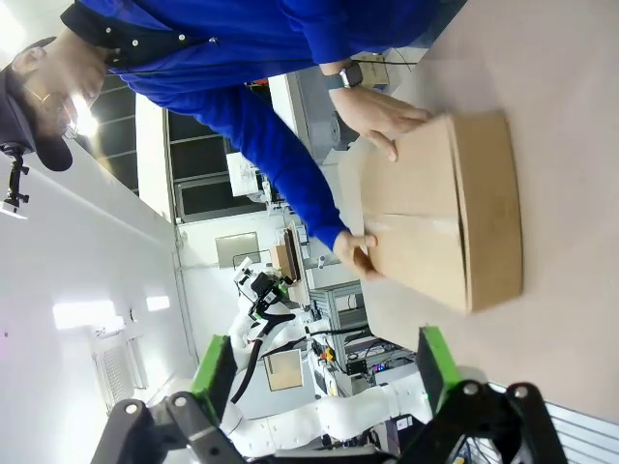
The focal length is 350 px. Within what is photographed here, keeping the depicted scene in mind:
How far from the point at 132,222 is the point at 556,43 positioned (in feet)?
13.768

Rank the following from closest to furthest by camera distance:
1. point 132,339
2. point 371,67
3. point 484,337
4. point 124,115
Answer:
point 484,337, point 371,67, point 132,339, point 124,115

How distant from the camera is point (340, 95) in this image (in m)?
0.512

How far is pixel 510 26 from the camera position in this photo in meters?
0.347

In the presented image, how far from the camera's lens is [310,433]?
0.874m

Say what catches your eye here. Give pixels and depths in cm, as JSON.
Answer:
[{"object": "box", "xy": [444, 213], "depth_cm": 43.7}]

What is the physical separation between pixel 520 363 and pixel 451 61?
1.610 feet

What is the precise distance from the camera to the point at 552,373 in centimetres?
37.6

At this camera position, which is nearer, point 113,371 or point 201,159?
point 113,371

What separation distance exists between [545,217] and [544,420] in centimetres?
38.8

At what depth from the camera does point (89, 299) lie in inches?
99.73

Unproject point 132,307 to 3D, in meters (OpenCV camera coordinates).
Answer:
(-1.864, 0.720, 3.305)

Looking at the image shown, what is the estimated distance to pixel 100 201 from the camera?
120.35 inches

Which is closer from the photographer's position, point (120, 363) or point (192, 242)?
point (120, 363)

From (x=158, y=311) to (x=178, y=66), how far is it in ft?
13.156

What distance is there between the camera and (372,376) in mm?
2215

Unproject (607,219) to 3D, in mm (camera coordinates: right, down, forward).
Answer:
(319, -21, 278)

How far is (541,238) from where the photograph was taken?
0.388 meters
